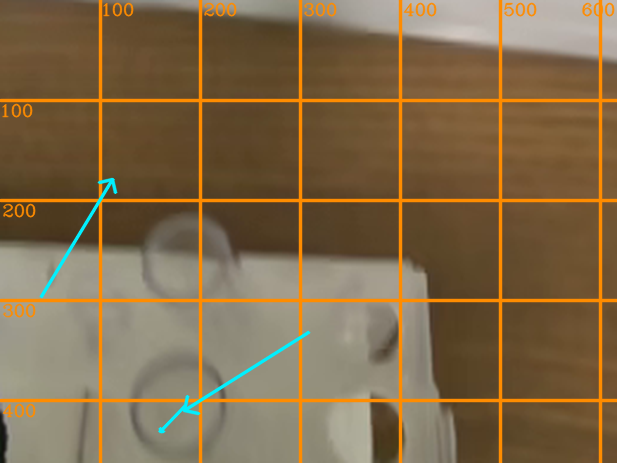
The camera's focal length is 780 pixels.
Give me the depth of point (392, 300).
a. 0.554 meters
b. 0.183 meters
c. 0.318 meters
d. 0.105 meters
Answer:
b. 0.183 meters
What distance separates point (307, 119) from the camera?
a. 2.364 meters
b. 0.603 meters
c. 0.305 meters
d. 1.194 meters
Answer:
c. 0.305 meters
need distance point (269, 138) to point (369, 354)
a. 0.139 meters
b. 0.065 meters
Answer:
a. 0.139 meters
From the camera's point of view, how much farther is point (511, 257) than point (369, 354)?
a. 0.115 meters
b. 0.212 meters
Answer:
a. 0.115 meters
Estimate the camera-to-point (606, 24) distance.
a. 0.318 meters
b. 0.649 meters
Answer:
a. 0.318 meters
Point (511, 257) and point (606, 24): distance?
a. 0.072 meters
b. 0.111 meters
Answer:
b. 0.111 meters
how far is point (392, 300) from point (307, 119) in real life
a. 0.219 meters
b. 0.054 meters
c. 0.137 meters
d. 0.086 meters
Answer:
c. 0.137 meters
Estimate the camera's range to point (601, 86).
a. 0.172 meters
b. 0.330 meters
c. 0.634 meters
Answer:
b. 0.330 meters
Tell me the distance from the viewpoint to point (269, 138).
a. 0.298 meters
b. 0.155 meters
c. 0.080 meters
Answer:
a. 0.298 meters
